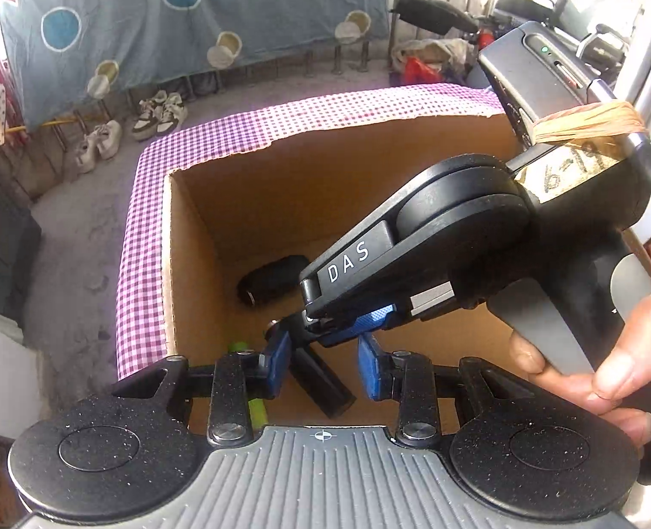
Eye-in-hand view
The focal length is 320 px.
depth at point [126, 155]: 104.6 centimetres
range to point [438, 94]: 39.8 centimetres
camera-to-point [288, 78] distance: 128.5 centimetres
